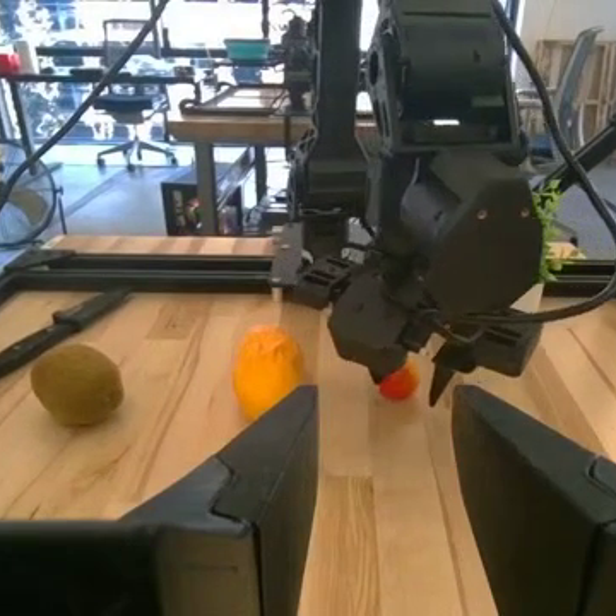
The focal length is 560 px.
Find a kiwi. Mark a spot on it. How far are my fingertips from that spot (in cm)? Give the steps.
Where the fingertips would meet: pixel (395, 410), depth ≈ 11.0 cm
Kiwi: pixel (76, 375), depth ≈ 41.4 cm
Forward = object depth - fingertip depth = 41.4 - 11.0 = 30.4 cm
Right of the fingertips ≈ -21.1 cm
Down from the fingertips ≈ 2.7 cm
Total distance = sqrt(forward^2 + right^2 + down^2) = sqrt(30.4^2 + (-21.1)^2 + 2.7^2) = 37.1 cm
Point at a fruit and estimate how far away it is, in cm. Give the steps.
Location: (269, 356)
Edges: (234, 389), (294, 341)
Span in the image = sqrt((294 - 234)^2 + (389 - 341)^2) = 77 px
Actual span ≈ 6.1 cm
Depth = focal length * actual span / span in the image = 560 * 6.1 / 77 = 44.4 cm
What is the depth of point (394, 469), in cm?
39.2
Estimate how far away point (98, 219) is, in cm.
319.0
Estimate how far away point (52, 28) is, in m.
3.564
